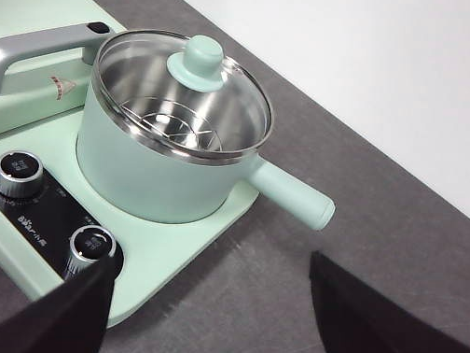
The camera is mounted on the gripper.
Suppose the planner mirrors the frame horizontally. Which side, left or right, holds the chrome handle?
right
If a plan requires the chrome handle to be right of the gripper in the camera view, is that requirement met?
no
